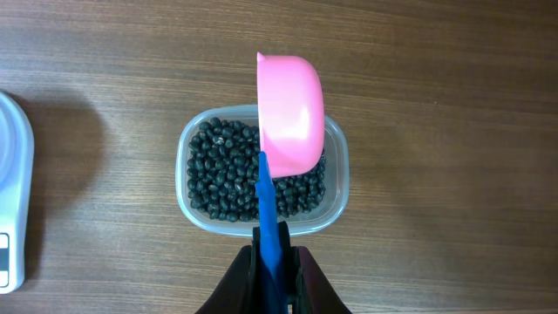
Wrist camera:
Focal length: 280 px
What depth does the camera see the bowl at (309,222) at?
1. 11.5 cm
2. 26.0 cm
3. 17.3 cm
2

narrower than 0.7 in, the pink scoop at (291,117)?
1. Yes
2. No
2

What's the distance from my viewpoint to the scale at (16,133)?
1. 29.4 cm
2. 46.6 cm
1

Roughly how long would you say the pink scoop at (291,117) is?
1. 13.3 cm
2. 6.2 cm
2

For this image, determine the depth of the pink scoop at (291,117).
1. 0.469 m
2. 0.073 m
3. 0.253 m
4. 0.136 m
4

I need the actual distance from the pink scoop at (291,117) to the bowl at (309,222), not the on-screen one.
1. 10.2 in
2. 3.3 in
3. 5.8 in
3

